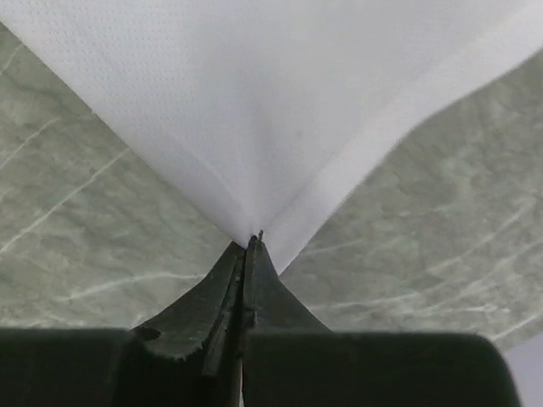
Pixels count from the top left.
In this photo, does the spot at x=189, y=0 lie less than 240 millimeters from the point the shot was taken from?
yes
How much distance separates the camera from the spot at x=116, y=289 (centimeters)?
The distance between the lens and the spot at x=116, y=289 is 18.7 centimeters.
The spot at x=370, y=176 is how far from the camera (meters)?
From the lens, the spot at x=370, y=176 is about 0.183 meters away.
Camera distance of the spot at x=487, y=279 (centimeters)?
From where the picture was taken, the spot at x=487, y=279 is about 26.4 centimeters away.
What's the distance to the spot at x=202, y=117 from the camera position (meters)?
The spot at x=202, y=117 lies at roughly 0.143 meters from the camera.
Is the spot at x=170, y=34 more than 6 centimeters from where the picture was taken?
yes
